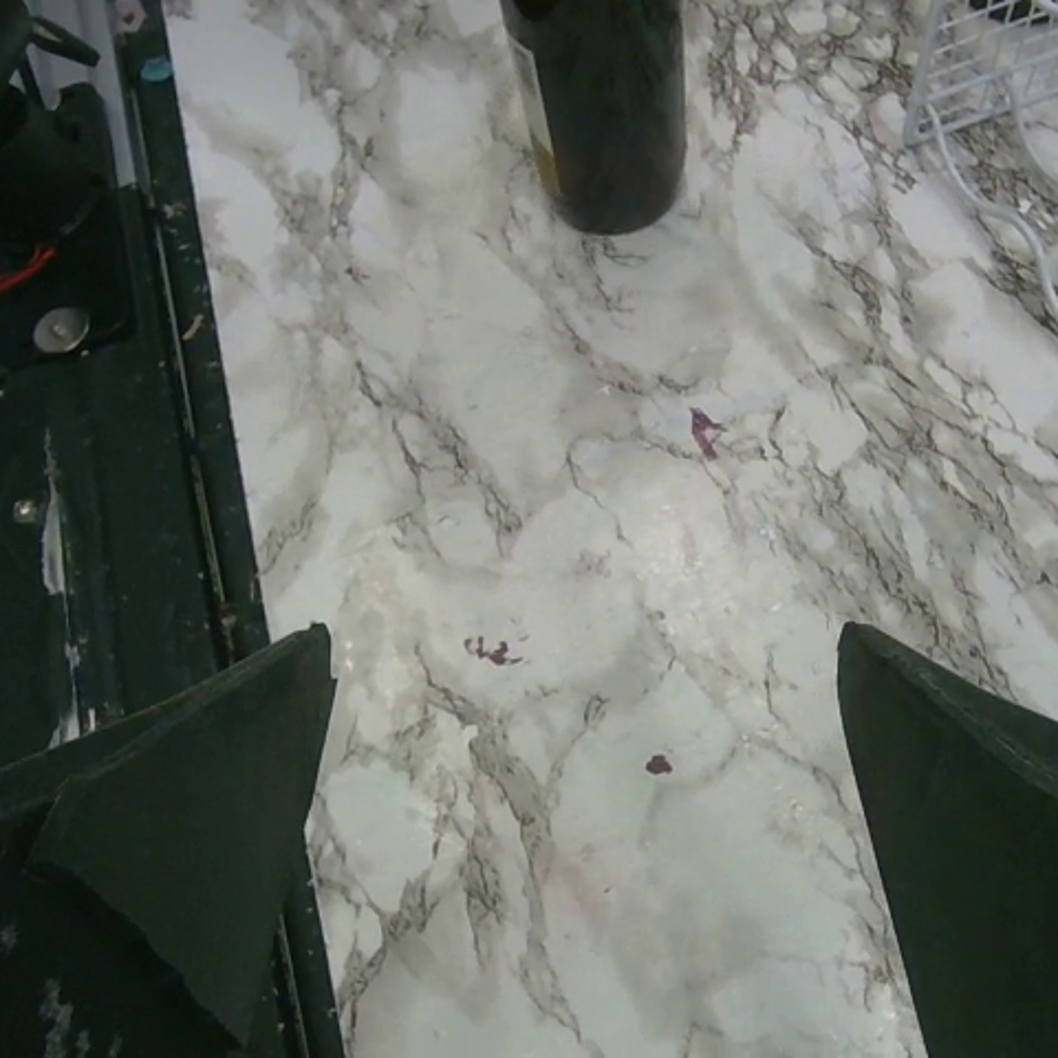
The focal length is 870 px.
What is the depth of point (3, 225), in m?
0.444
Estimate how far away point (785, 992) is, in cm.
29.8
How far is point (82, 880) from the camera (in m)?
0.080
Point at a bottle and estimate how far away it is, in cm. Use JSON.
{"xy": [596, 60], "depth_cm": 34.9}
